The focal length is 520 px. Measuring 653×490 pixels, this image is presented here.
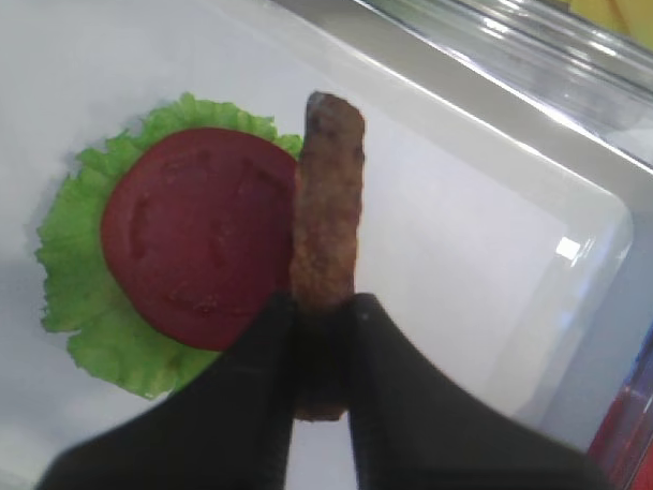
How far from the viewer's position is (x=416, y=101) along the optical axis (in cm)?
23.6

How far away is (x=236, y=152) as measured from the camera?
0.666 ft

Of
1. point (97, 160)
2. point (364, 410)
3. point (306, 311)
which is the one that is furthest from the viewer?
point (97, 160)

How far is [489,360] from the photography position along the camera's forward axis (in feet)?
0.821

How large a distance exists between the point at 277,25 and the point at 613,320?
20.6 cm

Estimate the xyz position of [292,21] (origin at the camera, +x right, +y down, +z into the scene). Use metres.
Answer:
(-0.015, -0.098, 0.226)

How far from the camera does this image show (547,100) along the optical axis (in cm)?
24.2

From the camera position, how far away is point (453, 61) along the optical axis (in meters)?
0.224

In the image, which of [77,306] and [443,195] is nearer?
[77,306]

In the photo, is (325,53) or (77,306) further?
(325,53)

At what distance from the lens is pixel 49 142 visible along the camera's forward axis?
21.6 cm

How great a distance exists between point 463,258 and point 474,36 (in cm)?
9.8

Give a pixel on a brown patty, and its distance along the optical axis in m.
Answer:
(326, 236), 0.117 m

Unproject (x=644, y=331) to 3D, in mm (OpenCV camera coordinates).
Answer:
(142, 39, 238)

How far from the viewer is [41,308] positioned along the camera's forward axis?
0.220m

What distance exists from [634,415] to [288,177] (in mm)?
175

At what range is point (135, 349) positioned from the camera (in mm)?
209

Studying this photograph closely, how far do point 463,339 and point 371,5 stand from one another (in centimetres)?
15.5
